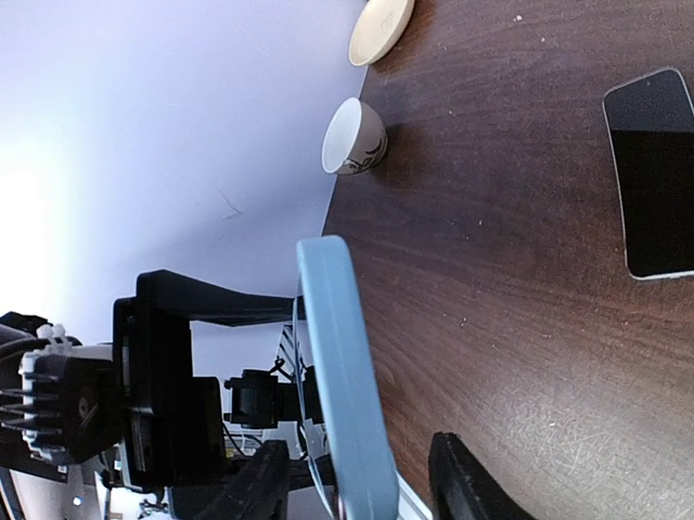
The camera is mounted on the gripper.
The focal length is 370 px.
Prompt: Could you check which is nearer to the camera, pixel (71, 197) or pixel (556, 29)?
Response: pixel (556, 29)

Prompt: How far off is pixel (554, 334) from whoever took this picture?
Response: 248 mm

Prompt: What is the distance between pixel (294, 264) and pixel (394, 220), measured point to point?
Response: 310 mm

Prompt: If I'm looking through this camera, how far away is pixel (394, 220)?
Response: 472 mm

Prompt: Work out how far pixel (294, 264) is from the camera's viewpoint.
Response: 724 mm

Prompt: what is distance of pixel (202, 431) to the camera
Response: 179 mm

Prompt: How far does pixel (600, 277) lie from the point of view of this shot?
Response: 223 mm

